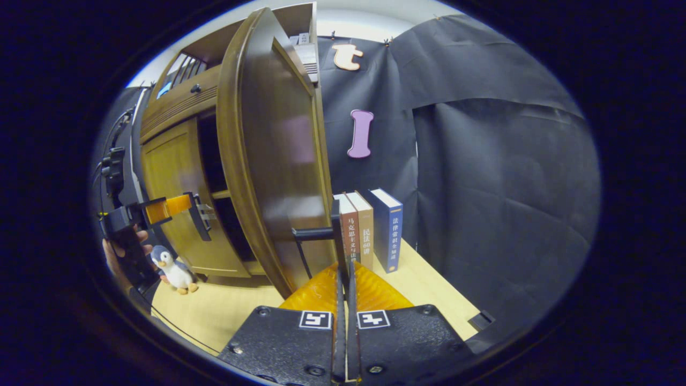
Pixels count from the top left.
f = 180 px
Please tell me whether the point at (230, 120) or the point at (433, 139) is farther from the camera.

the point at (433, 139)

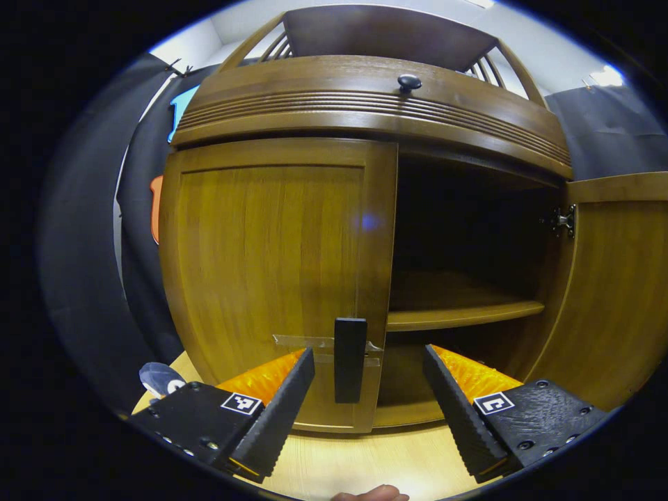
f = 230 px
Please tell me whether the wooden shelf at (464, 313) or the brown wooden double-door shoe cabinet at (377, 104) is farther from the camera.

the wooden shelf

